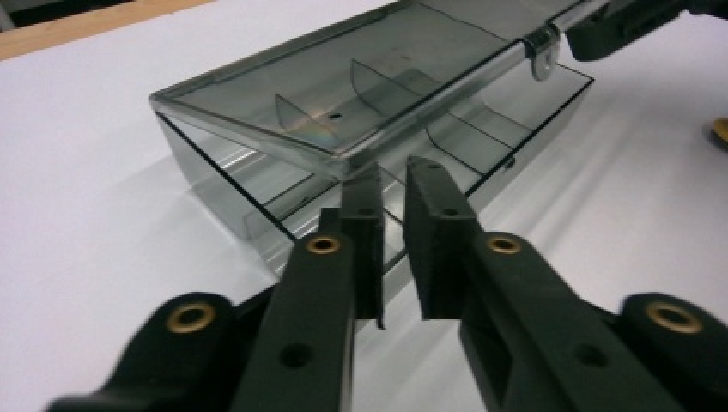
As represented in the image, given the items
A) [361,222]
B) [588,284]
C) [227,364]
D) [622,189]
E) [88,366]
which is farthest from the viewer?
[622,189]

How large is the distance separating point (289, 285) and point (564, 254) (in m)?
0.154

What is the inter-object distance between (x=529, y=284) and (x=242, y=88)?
15.9cm

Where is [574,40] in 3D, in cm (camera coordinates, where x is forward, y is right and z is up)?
(17.3, 9.8, 7.8)

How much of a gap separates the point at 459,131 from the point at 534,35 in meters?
0.069

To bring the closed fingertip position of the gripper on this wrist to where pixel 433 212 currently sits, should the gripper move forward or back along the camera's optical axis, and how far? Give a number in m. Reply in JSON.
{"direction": "back", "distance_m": 0.025}

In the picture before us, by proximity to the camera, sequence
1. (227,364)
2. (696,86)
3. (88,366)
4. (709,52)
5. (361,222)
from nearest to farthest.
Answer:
(227,364) → (361,222) → (88,366) → (696,86) → (709,52)

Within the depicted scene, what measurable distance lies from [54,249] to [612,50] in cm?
26.7

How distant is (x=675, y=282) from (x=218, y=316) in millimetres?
198

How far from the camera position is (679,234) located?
0.187 meters

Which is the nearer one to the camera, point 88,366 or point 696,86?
point 88,366

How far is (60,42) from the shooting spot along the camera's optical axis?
0.313 meters

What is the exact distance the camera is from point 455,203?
0.280 ft

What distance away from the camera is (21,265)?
0.157 metres

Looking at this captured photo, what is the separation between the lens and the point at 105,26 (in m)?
0.337

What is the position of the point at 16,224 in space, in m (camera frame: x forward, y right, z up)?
(0.170, -0.160, -0.008)

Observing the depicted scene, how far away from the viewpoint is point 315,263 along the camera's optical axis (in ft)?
0.226

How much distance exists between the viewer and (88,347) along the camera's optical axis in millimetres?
136

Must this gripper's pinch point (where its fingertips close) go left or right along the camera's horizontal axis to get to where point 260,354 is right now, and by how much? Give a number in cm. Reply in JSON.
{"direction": "left", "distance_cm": 1.9}

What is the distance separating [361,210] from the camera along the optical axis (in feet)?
0.274

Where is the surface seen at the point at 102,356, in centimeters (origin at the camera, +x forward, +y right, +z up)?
(13.4, -9.5, -5.5)

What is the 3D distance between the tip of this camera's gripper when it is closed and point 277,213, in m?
0.083

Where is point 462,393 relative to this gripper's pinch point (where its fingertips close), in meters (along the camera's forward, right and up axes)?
(0.025, 0.030, -0.072)

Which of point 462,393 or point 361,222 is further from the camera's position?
point 462,393

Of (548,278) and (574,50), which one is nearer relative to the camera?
(548,278)

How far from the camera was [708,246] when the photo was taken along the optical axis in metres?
0.183

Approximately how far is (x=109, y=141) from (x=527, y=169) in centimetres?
24.0
